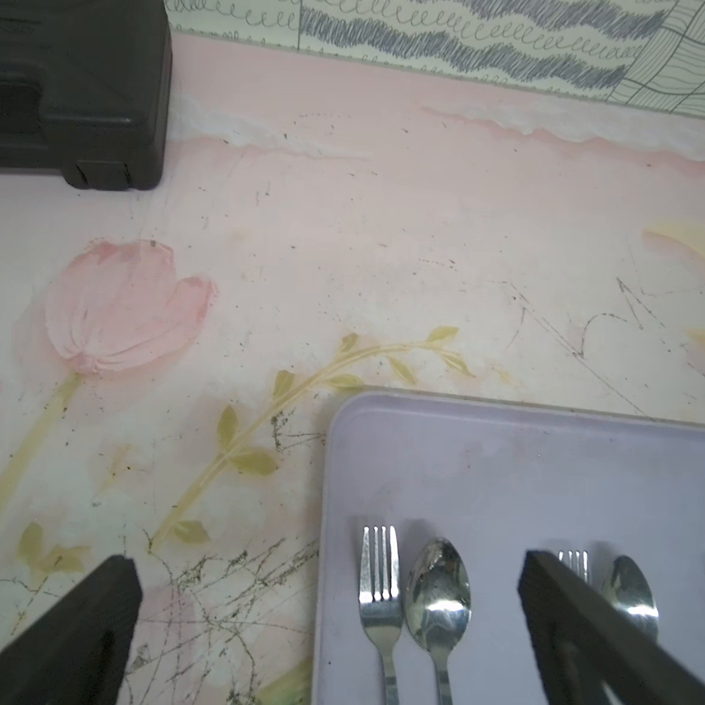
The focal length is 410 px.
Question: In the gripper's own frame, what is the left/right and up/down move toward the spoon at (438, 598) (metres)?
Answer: In the tool frame, pointing the fingers straight at the spoon at (438, 598) calls for a shift of 0.057m right and 0.117m down.

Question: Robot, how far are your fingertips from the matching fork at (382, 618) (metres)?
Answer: Roughly 0.152m.

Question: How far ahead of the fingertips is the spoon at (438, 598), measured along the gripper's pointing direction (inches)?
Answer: I'd say 2.8in.

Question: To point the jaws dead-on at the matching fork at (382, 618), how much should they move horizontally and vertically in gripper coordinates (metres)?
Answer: It's 0.028m right and 0.132m down in the gripper's frame.

